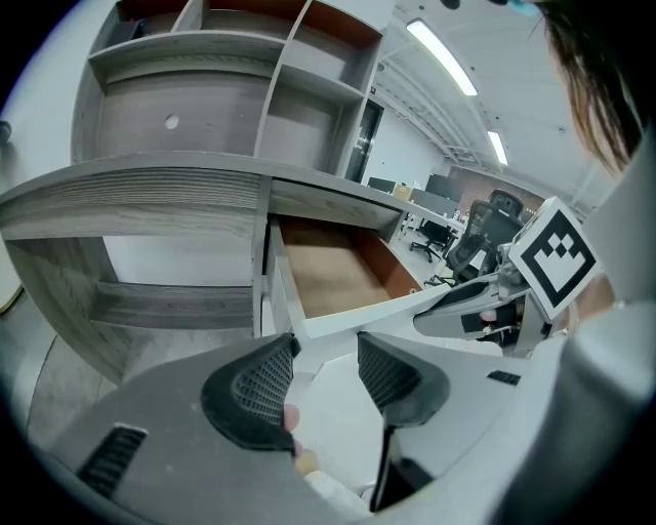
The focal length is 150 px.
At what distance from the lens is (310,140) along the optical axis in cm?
44.1

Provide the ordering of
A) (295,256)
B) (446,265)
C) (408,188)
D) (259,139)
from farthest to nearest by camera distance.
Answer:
(408,188) > (446,265) > (259,139) > (295,256)

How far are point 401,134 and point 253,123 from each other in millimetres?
4050

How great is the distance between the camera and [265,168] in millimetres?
98

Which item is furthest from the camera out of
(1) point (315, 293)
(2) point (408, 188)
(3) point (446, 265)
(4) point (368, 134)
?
(4) point (368, 134)

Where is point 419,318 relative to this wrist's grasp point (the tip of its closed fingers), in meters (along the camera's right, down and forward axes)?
(0.097, 0.012, 0.044)

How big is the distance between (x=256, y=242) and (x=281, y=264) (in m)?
0.050

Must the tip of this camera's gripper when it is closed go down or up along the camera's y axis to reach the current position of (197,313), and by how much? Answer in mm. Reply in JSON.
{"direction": "down", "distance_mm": 110}

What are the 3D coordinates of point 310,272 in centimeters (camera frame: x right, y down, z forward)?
(-2.4, 1.7, 22.4)

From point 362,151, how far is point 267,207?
3.659m

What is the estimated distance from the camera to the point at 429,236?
7.713 feet

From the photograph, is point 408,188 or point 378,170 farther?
point 378,170

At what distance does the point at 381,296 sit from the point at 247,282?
1.428 ft

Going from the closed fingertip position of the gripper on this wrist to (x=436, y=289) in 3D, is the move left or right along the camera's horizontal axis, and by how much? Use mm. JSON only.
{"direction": "right", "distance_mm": 113}

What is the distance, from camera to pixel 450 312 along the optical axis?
12.6 cm

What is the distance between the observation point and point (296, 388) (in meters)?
0.510

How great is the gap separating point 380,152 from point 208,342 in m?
4.068

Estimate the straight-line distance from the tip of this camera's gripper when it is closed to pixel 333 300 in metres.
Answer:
0.093

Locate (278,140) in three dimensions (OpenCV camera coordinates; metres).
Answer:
(-0.151, -0.380, 0.408)

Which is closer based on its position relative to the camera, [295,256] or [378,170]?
[295,256]

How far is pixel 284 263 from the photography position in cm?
14.5

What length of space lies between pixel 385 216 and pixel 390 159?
392.4cm

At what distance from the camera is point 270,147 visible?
410mm

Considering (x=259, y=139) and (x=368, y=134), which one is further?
(x=368, y=134)

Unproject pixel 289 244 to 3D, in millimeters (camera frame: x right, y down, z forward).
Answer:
(-58, -26, 242)

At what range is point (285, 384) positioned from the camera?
0.095 meters

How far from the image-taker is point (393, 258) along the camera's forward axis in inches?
9.26
